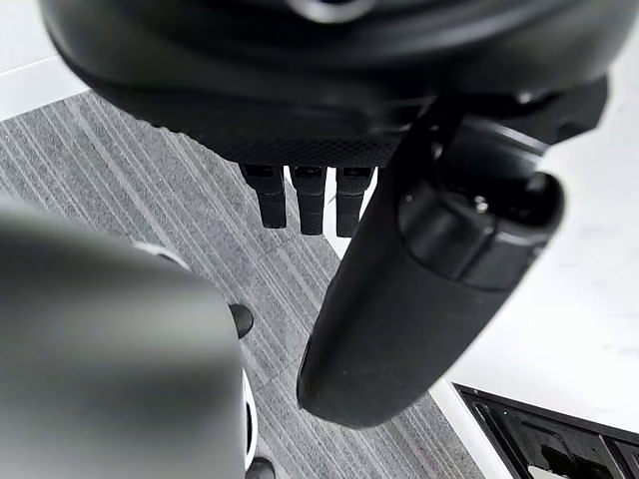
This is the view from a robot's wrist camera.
Could you estimate how far the spot at (226,143) is from the camera? Give it in centimetres.

Maybe 6.9 centimeters.

What distance is there between the spot at (281,347) and the spot at (78,221)? Give it in centimetres.

About 42.2 centimeters.

i need the depth for the spot at (97,352)
Give it in centimetres.

Depth: 4.8 centimeters.

Does the gap between the lens and the spot at (330,373) exceed 5 centimeters?

Yes

What's the range from the camera to the spot at (276,375)? Give it in centimetres.

It's roughly 58.3 centimeters from the lens.

